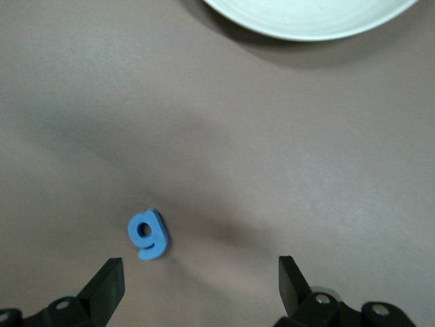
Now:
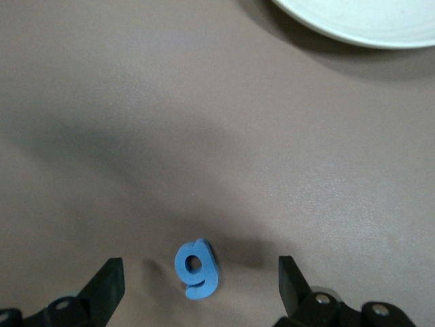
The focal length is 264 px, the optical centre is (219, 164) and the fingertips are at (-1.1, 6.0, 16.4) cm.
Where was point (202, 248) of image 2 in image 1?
[152, 216]
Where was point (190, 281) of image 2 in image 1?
[142, 244]
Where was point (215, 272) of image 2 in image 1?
[163, 237]
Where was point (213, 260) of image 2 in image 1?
[161, 227]
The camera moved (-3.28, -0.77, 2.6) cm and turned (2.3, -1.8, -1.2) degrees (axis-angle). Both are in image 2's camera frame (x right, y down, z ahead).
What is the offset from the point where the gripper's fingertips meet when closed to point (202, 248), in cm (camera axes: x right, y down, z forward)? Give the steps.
Same point in image 1: (152, 216)
Lens distortion: small
With the camera's turn undone = (152, 216) rotated by (-2.3, 1.8, 1.2) degrees = (159, 225)
Disparity in x = 159 - 202 = -43 px
Pixels from centre = 159 - 219 = -60 px
Depth = (focal length × move right - pixels from centre × move ahead) / disparity = (264 × (-3.28) - (-60) × 2.6) / (-43) = (-865.92 - (-156)) / (-43) = -709.92 / (-43) = 16.5 cm
Right of the camera = (x - centre x) × depth / focal length = (202 - 219) × 16.5 / 264 = -1.1 cm
Down from the camera = (y - centre y) × depth / focal length = (248 - 164) × 16.5 / 264 = 5.2 cm
Offset = (right, down, depth) - fingertips = (-1.1, 5.2, 16.5) - (-1.1, 6.0, 16.4) = (0.0, -0.8, 0.1) cm
Is that point where the fingertips would close? yes
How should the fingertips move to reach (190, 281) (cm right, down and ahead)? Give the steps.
Same point in image 1: (142, 244)
Lens distortion: small
With the camera's turn undone = (142, 244) rotated by (-2.3, 1.8, 1.2) degrees = (148, 253)
Disparity in x = 148 - 190 = -42 px
Pixels from centre = 148 - 219 = -71 px
Depth = (focal length × move right - pixels from centre × move ahead) / disparity = (264 × (-3.28) - (-71) × 2.6) / (-42) = (-865.92 - (-184.6)) / (-42) = -681.32 / (-42) = 16.2 cm
Right of the camera = (x - centre x) × depth / focal length = (190 - 219) × 16.2 / 264 = -1.8 cm
Down from the camera = (y - centre y) × depth / focal length = (281 - 164) × 16.2 / 264 = 7.2 cm
Offset = (right, down, depth) - fingertips = (-1.8, 7.2, 16.2) - (-1.1, 6.0, 16.4) = (-0.7, 1.2, -0.2) cm
Is that point where the fingertips would close? maybe
